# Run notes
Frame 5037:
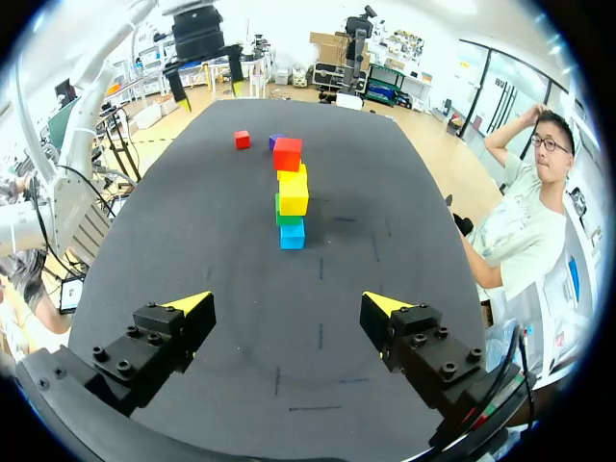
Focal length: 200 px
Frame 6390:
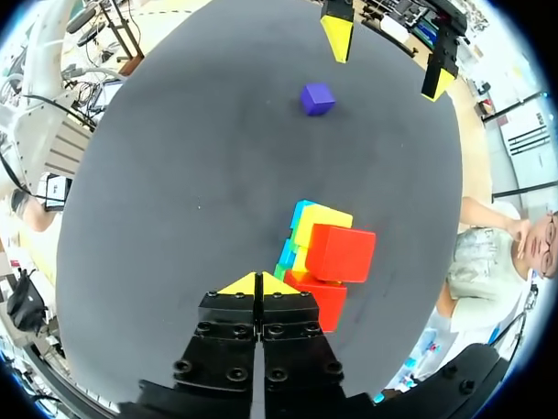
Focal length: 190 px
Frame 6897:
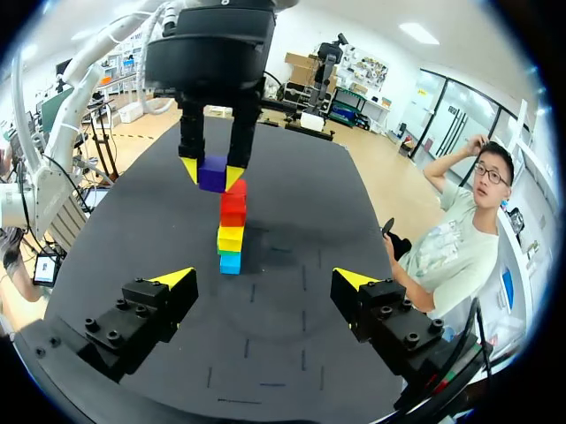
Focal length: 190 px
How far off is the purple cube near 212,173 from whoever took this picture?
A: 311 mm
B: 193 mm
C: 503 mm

B

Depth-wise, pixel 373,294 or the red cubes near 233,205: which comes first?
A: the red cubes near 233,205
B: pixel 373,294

B

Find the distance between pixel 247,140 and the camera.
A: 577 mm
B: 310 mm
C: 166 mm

C

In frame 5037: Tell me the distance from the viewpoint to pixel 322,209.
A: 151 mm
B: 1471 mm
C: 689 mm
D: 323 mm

D

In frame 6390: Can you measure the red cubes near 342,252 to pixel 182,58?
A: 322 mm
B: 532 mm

A

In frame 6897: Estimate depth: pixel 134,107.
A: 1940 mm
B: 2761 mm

A

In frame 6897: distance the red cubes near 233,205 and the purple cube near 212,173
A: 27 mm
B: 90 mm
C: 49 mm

C

